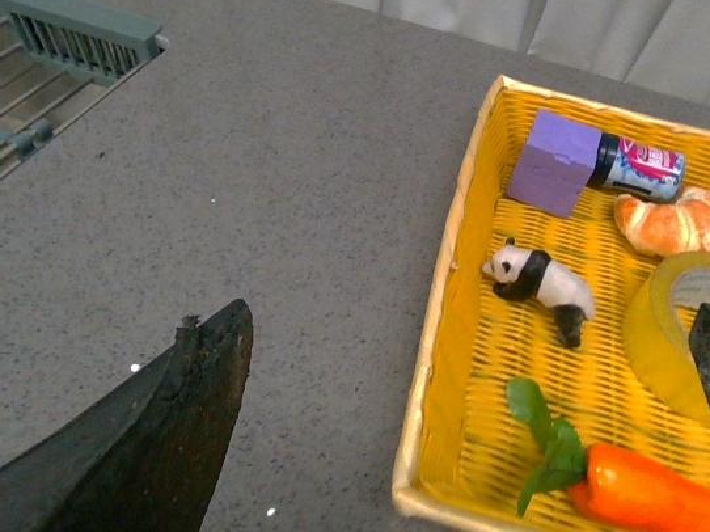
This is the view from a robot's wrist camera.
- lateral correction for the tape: right
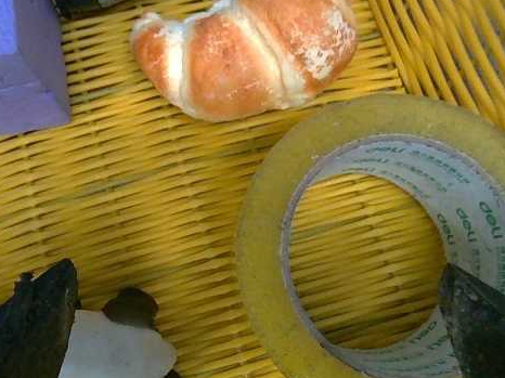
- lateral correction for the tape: right
